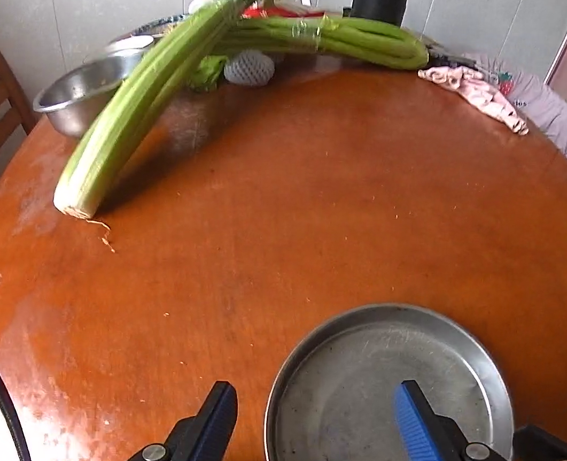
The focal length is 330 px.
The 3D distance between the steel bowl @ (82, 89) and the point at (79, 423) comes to 395 mm.
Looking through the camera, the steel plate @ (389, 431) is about 143 mm away.
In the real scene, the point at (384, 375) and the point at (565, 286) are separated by 214 mm, point to point.
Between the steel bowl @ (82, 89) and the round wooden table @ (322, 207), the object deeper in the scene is the steel bowl.
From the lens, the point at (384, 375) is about 164 mm away.
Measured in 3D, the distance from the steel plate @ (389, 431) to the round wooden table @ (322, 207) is 168 mm.
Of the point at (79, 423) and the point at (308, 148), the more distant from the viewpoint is the point at (308, 148).
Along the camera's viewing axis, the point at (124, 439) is 137 mm out.
